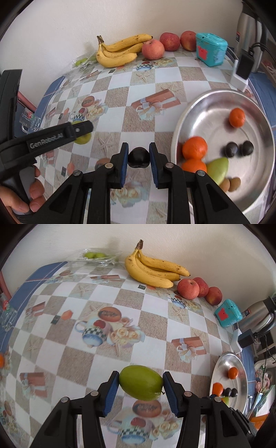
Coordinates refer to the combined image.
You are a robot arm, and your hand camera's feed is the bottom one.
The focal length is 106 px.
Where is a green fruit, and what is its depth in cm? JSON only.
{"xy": [141, 385], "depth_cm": 9.2}
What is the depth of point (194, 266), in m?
0.289
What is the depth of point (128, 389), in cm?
9.8
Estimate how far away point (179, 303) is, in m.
0.277
